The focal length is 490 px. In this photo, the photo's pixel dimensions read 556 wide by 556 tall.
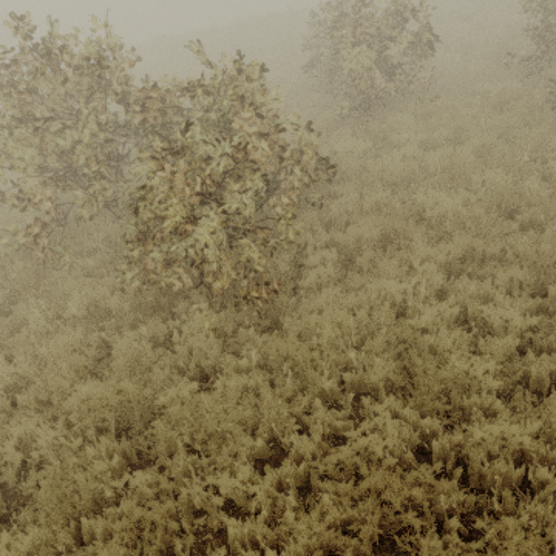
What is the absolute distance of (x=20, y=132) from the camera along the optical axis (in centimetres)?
764

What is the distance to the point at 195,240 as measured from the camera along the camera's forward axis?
5699 mm

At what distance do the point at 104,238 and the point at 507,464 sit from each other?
7.11m

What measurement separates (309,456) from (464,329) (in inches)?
104

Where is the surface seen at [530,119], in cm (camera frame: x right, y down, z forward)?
(476, -294, 985)

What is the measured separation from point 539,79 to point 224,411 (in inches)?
443

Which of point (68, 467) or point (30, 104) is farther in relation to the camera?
point (30, 104)

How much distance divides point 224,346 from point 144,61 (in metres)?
21.1

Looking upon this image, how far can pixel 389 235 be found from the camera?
7219mm

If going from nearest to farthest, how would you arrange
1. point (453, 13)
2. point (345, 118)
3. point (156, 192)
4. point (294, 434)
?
point (294, 434) < point (156, 192) < point (345, 118) < point (453, 13)

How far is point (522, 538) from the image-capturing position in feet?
11.5

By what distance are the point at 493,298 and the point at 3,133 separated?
714cm

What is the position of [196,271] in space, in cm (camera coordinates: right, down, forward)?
(-107, -6, 644)

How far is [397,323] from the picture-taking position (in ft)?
18.3

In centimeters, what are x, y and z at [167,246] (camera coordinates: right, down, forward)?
(-133, -35, 589)

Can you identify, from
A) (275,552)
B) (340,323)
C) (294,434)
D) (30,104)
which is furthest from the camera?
(30,104)

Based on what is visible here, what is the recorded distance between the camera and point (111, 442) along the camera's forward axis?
4.81m

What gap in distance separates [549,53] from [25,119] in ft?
39.4

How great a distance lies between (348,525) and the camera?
4.06 metres

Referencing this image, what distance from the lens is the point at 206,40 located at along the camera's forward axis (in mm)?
25176

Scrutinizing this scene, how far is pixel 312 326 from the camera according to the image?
561cm

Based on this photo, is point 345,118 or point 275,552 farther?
point 345,118
